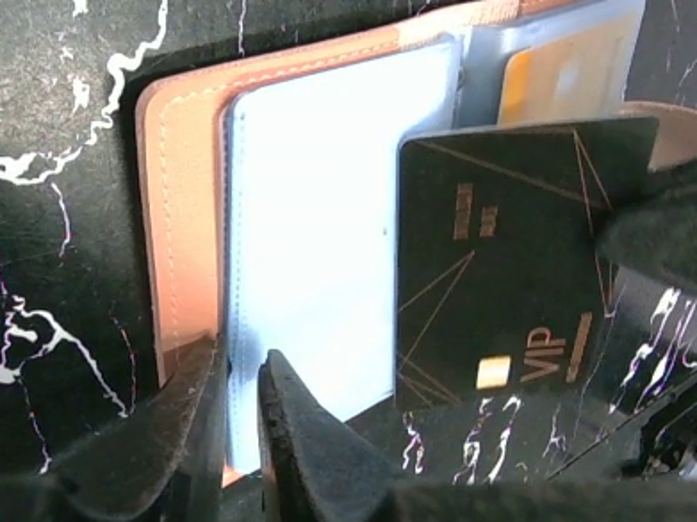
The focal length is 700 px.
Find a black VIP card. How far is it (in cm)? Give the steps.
Location: (503, 298)
Opposite edges: (398, 263), (608, 263)
Span in pixels = 608 - 398 = 210 px
True span: about 5.1 cm
Depth = focal length * true span / span in pixels = 700 * 5.1 / 210 = 17.0 cm
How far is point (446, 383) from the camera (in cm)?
18.9
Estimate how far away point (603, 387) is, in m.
0.325
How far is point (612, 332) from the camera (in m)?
0.301
